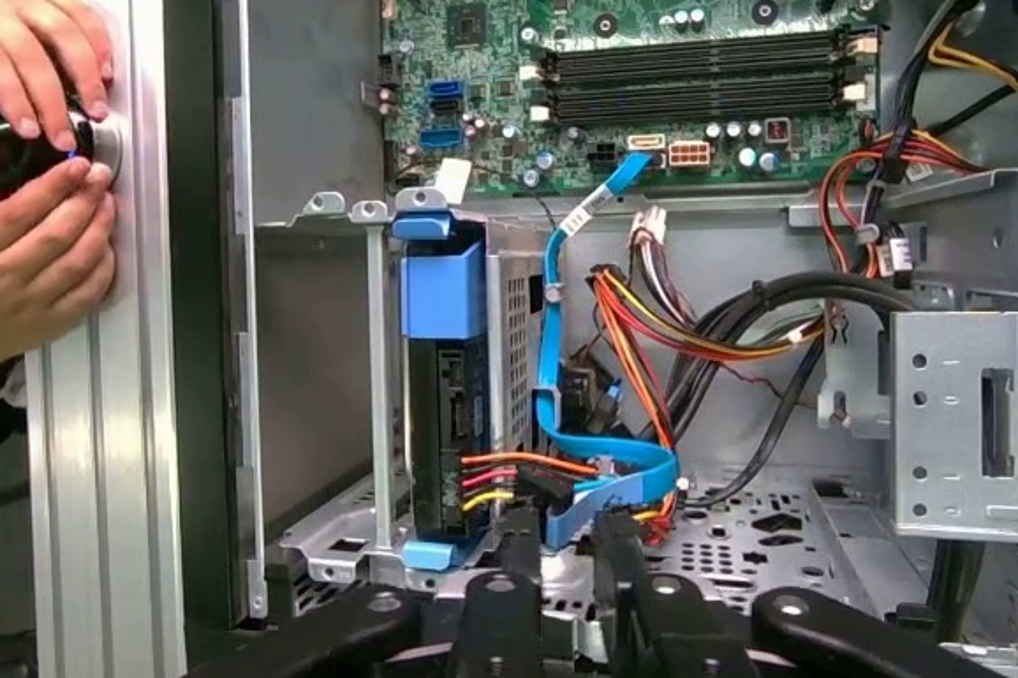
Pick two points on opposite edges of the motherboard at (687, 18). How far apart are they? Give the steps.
Actual span ≈ 24.7 cm
Opposite edges: (383, 18), (879, 18)
Span in the image = 879 − 383 = 496 px
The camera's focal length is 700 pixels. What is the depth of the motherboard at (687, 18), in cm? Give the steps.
Depth = focal length × actual span ÷ span in the image = 700 × 24.7 ÷ 496 = 34.9 cm
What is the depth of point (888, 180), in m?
0.303
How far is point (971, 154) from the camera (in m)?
0.319
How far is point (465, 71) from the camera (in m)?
0.368
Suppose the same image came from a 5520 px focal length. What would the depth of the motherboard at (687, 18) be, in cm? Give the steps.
Depth = focal length × actual span ÷ span in the image = 5520 × 24.7 ÷ 496 = 274.9 cm
